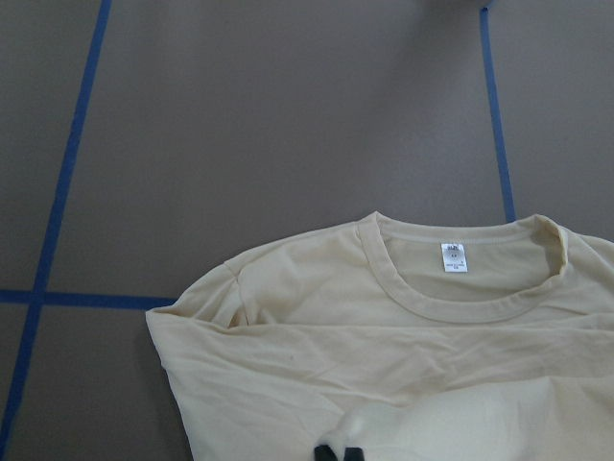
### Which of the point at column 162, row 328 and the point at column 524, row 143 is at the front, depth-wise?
point at column 162, row 328

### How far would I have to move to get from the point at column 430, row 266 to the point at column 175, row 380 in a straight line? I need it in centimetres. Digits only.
22.8

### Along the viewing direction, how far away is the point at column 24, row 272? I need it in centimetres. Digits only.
34.8

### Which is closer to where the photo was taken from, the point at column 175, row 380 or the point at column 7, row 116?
point at column 175, row 380

